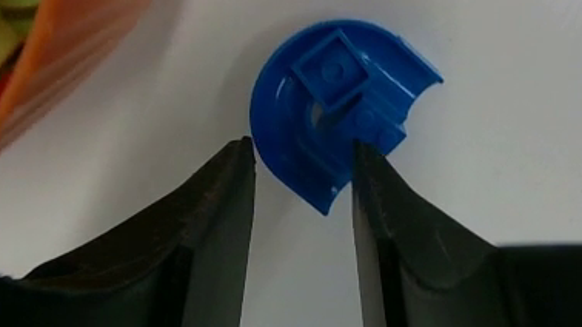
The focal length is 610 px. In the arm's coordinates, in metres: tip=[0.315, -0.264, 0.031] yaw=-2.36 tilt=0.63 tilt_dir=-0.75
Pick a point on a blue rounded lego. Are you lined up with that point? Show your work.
Blue rounded lego: at (344, 80)
Going straight down, the gripper lands at: (303, 138)
Error right in the image: about 0.011 m
Error up in the image: about 0.016 m
Image right, in the arm's axes = (cos(yaw), sin(yaw)) = (cos(-2.36), sin(-2.36)) = (-0.710, -0.704)
Image up, in the arm's axes = (-sin(yaw), cos(yaw)) = (0.704, -0.710)
Move = error right * image right + error up * image up = 0.011 * (-0.710, -0.704) + 0.016 * (0.704, -0.710) = (0.003, -0.019) m
Goal = tip + move = (0.315, -0.264) + (0.003, -0.019) = (0.318, -0.283) m
Length of the move = sqrt(0.003^2 + (-0.019)^2) = 0.019 m
Lined up (within 0.02 m)? 0.019 < 0.02, so yes
